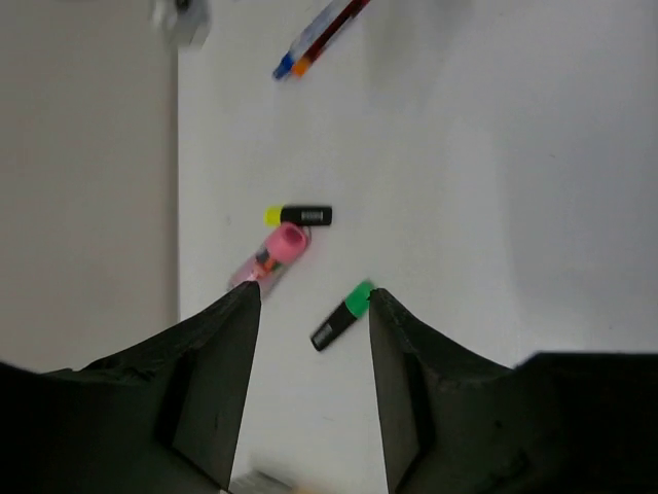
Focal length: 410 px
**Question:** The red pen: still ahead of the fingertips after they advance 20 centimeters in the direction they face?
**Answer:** Yes

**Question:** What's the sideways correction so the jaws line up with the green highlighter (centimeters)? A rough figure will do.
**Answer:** 3 centimeters right

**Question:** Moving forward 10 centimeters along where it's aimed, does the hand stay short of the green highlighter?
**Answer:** Yes

